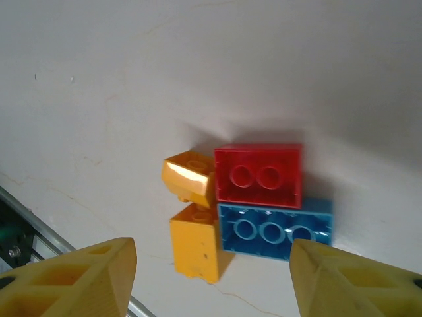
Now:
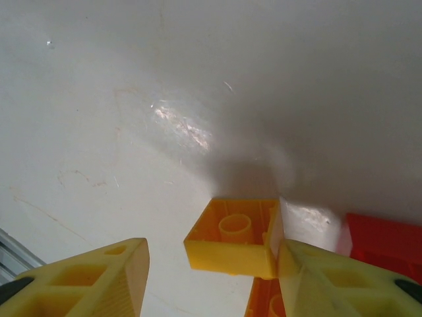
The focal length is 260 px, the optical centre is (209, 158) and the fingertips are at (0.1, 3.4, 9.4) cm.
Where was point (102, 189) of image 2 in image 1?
[101, 166]
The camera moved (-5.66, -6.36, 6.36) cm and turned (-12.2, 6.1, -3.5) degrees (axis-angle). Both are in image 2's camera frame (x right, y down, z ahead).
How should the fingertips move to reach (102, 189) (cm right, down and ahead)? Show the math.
In image 1: (101, 166)
Lens distortion: small
Corrected for the turn = (101, 166) rotated by (12.2, -6.1, 3.5) degrees = (66, 101)
Parallax in y = 101 - 189 = -88 px
Pixels from centre = 101 - 158 = -57 px
Depth = (focal length · move down - pixels from centre · move ahead) / parallax = (260 · (-6.36) - (-57) · 6.36) / (-88) = (-1653.6 - (-362.52)) / (-88) = -1291.08 / (-88) = 14.7 cm
Right of the camera = (x - centre x) · depth / focal length = (102 - 209) · 14.7 / 260 = -6.0 cm
Down from the camera = (y - centre y) · depth / focal length = (189 - 158) · 14.7 / 260 = 1.8 cm
Offset = (right, down, depth) - fingertips = (-6.0, 1.8, 14.7) - (0.1, 3.4, 9.4) = (-6.1, -1.6, 5.3) cm
Between the fingers? no
